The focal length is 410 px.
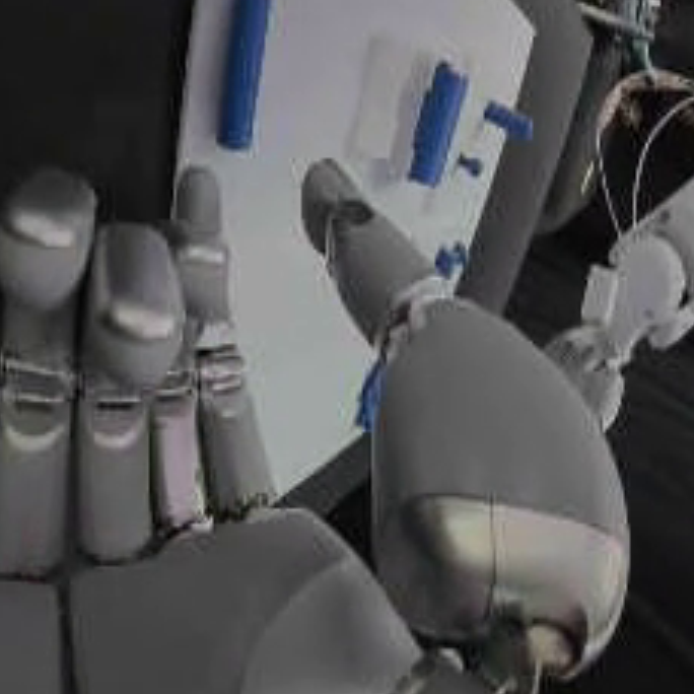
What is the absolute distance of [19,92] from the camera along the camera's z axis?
89 millimetres

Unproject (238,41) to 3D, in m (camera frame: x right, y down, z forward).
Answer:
(-0.035, -0.084, 0.120)

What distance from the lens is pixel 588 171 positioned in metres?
1.606

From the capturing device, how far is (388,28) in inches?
7.68

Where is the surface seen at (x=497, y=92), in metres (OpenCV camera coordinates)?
(0.146, -0.182, 0.338)

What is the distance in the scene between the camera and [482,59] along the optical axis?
28.7 cm

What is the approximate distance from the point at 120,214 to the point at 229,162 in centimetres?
5.1

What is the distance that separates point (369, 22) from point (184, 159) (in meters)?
0.116

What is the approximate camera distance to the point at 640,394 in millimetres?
1718

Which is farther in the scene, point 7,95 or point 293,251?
point 293,251

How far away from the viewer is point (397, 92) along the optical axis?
0.226 metres

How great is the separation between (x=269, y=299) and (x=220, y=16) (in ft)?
0.417

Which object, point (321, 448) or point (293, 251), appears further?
point (321, 448)

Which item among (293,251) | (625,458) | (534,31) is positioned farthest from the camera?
(625,458)

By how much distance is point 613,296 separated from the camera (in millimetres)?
418

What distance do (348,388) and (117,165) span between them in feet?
0.889

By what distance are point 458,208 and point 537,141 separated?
0.256 metres

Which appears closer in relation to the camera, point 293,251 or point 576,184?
point 293,251

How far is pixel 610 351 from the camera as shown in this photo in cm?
43.7

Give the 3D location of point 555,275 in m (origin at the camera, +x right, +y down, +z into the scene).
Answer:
(1.225, -0.300, 2.234)

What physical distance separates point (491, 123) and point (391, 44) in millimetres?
188

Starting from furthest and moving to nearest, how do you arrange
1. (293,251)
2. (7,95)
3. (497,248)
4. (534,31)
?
(497,248), (534,31), (293,251), (7,95)

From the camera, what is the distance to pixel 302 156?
0.194 m
